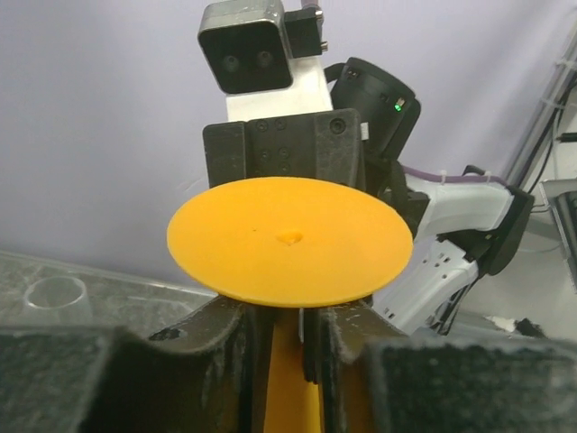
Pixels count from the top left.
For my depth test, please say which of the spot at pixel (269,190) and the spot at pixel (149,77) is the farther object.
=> Looks like the spot at pixel (149,77).
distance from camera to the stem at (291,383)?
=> Somewhere near 12.3 cm.
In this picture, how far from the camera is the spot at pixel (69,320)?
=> 44.4 cm, roughly.
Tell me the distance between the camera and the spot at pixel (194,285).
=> It's about 77.9 cm away.
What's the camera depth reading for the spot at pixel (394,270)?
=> Depth: 10.5 cm.
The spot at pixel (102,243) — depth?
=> 77.5 cm.
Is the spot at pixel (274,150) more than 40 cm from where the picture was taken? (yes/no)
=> no
